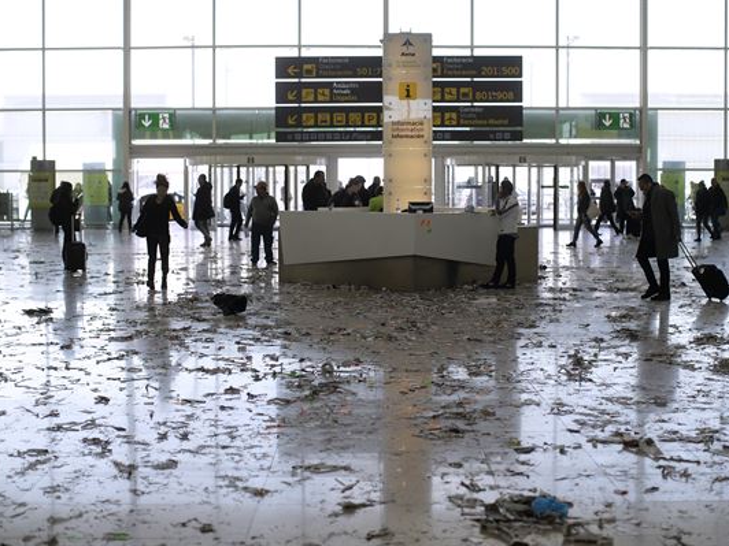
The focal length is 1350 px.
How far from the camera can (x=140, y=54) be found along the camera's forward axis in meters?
44.5

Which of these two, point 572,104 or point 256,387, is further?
point 572,104

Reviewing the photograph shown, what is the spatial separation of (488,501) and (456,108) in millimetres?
32188

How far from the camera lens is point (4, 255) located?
28.4 m

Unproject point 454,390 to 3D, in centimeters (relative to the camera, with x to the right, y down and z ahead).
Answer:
(64, 84, 963)

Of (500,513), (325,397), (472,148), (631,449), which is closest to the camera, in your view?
(500,513)

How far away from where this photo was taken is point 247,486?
6.73 metres

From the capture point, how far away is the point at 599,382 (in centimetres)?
1001

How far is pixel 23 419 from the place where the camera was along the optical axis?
8624 millimetres

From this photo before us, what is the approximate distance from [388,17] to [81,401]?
35.7m

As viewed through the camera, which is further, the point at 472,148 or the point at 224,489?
the point at 472,148

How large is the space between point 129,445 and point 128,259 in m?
18.8

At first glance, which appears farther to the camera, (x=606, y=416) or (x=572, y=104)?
(x=572, y=104)

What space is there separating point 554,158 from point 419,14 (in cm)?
637

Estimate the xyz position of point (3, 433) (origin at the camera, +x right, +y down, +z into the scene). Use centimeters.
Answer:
(-217, 96, 816)

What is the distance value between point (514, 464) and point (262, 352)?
4942 mm

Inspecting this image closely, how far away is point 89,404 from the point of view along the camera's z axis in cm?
912

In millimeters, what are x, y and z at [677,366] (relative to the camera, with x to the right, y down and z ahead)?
(2527, 752, 10880)

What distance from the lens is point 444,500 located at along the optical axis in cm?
644

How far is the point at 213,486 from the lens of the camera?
22.1 feet

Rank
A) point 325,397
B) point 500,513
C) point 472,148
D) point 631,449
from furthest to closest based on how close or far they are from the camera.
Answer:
point 472,148 → point 325,397 → point 631,449 → point 500,513

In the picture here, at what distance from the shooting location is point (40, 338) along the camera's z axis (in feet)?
42.3

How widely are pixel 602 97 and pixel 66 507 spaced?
39710 mm
